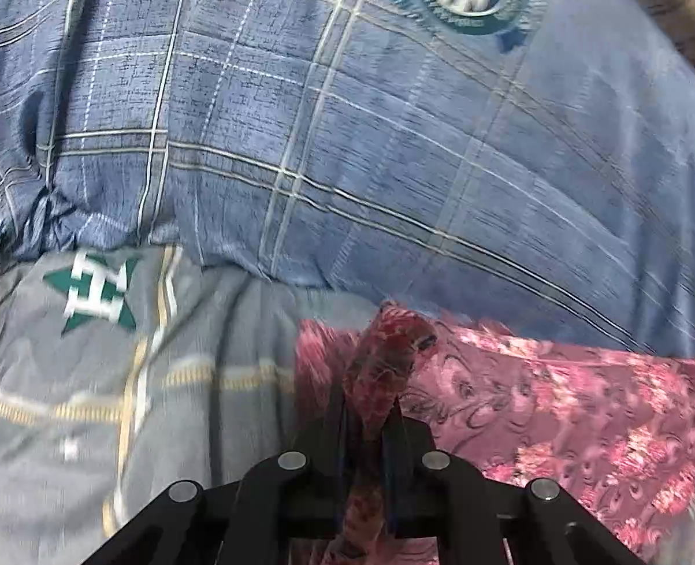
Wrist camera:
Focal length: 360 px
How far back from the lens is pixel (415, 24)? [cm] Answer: Around 22.0 centimeters.
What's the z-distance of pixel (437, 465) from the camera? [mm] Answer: Approximately 68 millimeters.
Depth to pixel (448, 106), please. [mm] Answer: It's roughly 249 millimeters from the lens.
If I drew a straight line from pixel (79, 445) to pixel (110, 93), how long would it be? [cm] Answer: About 24.9 centimeters, straight-line.
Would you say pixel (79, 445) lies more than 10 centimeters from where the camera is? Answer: Yes
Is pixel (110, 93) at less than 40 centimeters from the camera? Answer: Yes
